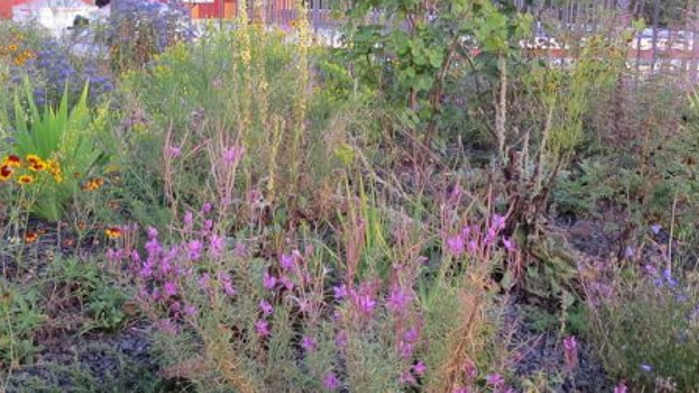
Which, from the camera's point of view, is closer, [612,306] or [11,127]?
[612,306]

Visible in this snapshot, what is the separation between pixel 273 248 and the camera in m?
3.44

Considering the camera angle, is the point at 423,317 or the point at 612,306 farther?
the point at 612,306

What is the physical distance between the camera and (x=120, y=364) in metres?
2.83

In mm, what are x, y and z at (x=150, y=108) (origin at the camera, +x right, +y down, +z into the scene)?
(-934, -414, 4740)

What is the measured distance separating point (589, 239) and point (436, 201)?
98 cm

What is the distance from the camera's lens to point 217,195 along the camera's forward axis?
3539 mm

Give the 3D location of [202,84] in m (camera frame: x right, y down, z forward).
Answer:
(-0.69, -0.52, 4.75)

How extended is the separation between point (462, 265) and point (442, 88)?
2.29 meters

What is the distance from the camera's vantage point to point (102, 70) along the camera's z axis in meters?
6.28

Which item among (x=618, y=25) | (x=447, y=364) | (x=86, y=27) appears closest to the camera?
(x=447, y=364)

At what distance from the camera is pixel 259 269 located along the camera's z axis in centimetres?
290

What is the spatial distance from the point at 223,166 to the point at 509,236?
1.15 meters

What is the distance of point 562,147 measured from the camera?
4.86 metres

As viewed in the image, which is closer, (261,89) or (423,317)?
(423,317)

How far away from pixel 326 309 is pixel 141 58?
15.3 feet

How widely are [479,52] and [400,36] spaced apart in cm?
53

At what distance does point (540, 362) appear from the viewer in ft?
10.5

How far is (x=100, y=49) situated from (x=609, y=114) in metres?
3.87

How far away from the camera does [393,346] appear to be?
91.8 inches

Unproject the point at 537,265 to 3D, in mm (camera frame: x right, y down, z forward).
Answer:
(652, 243, 3707)

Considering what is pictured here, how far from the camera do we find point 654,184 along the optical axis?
4.48m

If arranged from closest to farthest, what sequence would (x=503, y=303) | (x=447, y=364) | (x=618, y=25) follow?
(x=447, y=364), (x=503, y=303), (x=618, y=25)
